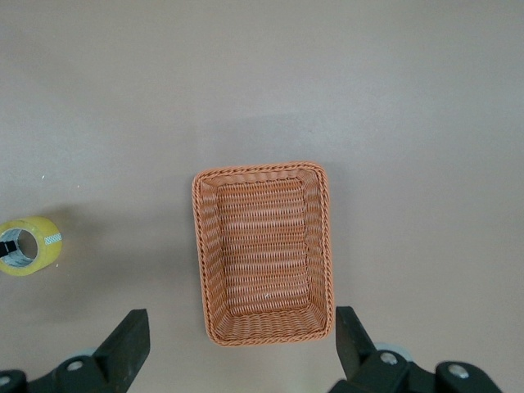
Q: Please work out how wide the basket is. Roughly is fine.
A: 24 cm.
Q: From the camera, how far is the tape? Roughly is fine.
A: 61 cm.
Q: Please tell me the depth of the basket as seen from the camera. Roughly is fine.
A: 63 cm.
